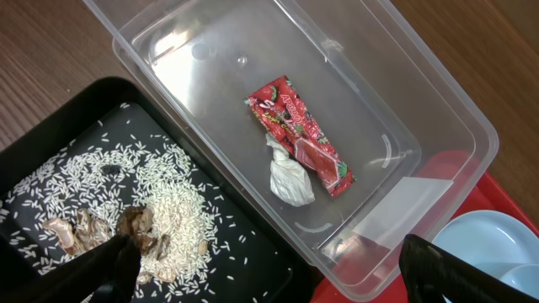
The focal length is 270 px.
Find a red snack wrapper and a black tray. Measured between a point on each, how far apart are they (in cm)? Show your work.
Red snack wrapper: at (275, 103), depth ≈ 28.0 cm
Black tray: at (274, 273), depth ≈ 27.6 cm
Offset in the image plane ≈ 17.3 cm
Depth offset = 28.0 - 27.6 = 0.4 cm
Straight-line distance = √(offset in the image plane² + depth offset²) = √(17.3² + 0.4²) = 17.3 cm
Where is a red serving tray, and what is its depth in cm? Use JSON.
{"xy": [489, 197], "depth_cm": 32.8}
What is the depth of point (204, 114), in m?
0.285
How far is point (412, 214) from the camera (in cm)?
22.6
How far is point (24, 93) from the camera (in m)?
0.260
